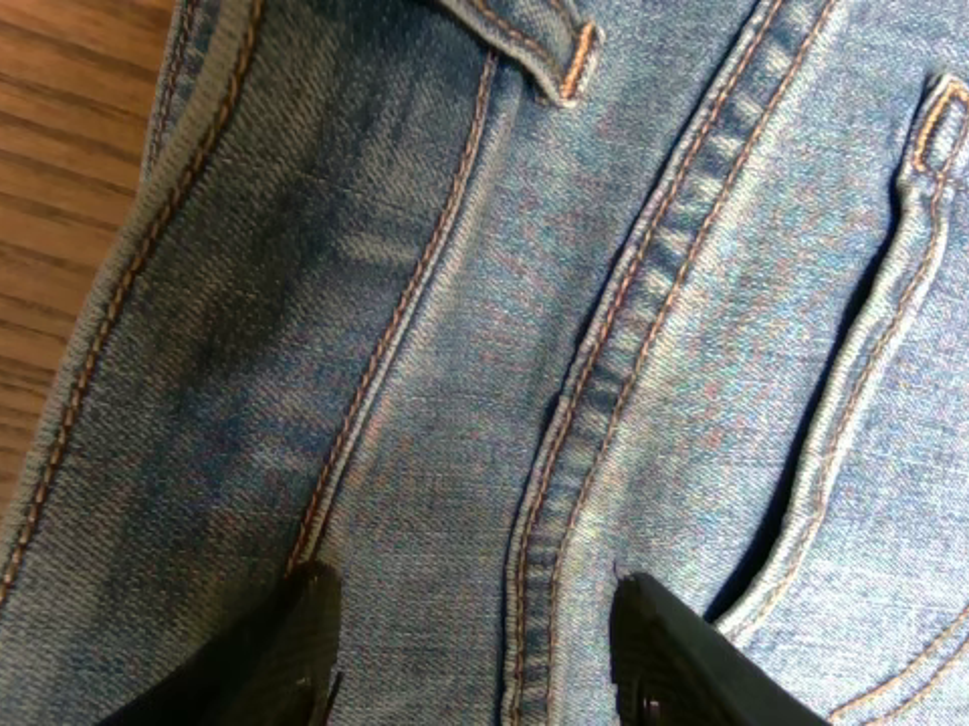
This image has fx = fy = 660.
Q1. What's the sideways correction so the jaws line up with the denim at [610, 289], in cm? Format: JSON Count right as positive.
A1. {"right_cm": 2.3}

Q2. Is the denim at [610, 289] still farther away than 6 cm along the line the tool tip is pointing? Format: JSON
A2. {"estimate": false}

